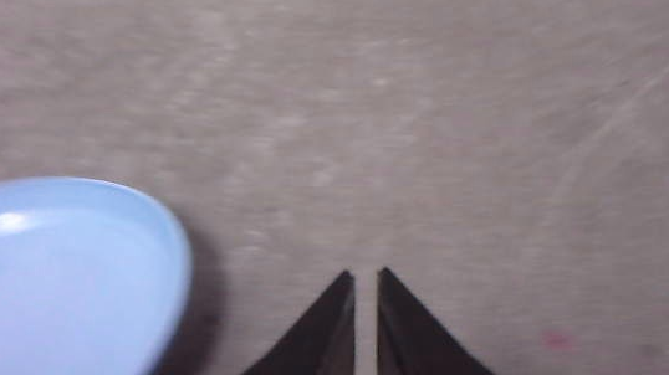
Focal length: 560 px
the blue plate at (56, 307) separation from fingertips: 21.4 cm
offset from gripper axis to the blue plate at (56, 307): left by 14.8 cm, down by 9.4 cm
